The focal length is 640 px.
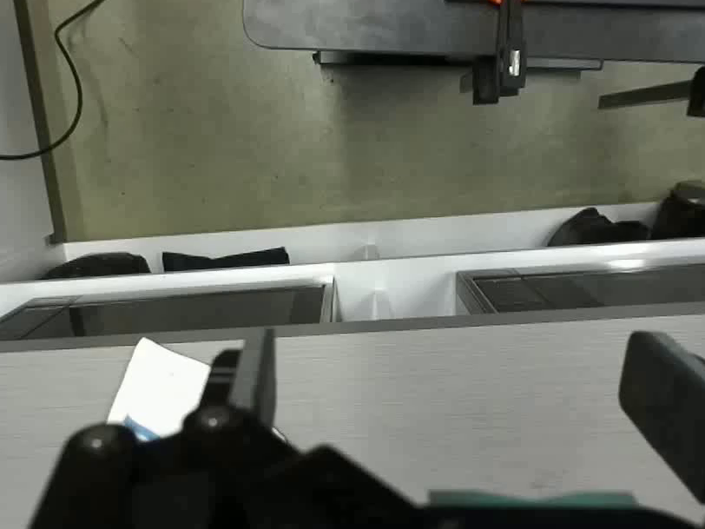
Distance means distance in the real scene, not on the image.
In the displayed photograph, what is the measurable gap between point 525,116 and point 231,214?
2.516ft

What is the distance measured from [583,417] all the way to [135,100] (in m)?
1.30

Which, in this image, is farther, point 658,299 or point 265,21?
point 658,299

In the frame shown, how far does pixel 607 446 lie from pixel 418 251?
76.6 centimetres

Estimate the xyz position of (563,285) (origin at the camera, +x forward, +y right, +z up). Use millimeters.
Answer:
(1012, 330, -33)

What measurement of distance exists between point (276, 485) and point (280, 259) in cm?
128.6

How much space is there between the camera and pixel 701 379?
0.13m

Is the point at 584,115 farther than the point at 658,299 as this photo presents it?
Yes

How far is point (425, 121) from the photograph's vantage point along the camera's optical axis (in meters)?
1.58

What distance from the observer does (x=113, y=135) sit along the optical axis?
157.4 cm

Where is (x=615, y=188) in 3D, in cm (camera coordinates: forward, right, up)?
(161.7, 65.2, 18.7)

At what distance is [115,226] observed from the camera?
1623mm

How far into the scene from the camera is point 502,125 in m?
1.58

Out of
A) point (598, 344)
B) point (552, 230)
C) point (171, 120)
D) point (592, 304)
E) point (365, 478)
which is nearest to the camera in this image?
point (365, 478)

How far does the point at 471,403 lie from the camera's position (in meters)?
0.68

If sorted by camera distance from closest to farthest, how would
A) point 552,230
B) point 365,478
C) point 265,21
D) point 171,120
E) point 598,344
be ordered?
point 365,478
point 265,21
point 598,344
point 552,230
point 171,120

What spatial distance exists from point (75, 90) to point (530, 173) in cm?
113.2

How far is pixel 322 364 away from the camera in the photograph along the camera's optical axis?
67.3cm

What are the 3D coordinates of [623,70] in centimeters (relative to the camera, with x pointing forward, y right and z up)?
(155.2, 64.3, 45.9)

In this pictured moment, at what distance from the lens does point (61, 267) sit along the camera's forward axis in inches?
53.38

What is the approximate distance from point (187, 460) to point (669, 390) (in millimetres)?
104

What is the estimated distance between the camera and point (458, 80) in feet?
5.11

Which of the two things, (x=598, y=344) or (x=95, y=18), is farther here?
(x=95, y=18)
